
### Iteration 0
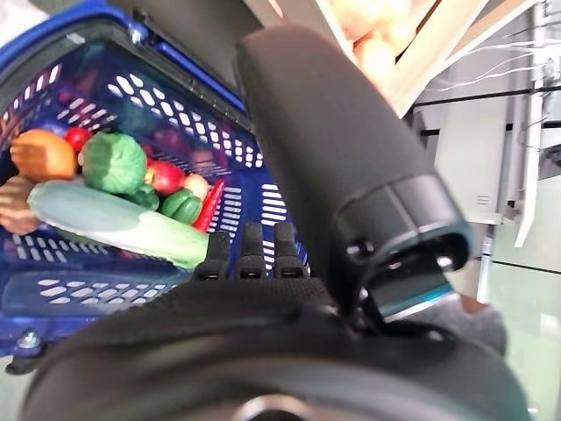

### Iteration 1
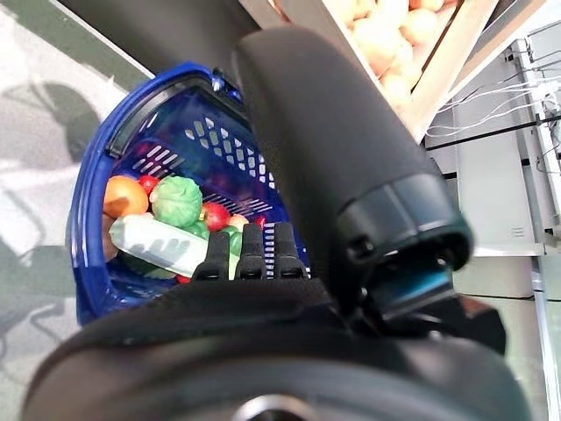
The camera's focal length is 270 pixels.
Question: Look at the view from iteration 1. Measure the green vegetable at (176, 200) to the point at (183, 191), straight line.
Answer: About 2.2 centimeters

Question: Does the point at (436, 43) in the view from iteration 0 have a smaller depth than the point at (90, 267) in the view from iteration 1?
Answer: No

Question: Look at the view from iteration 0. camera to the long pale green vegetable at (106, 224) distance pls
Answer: About 42.5 centimeters

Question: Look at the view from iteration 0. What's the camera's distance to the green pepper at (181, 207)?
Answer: About 56.7 centimeters

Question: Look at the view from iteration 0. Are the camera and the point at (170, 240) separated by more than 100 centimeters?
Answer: No

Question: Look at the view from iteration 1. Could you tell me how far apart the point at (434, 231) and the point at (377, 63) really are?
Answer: About 38.1 centimeters

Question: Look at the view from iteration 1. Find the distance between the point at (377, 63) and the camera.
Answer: About 36.1 centimeters

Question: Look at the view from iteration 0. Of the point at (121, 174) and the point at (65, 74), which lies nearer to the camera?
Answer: The point at (65, 74)

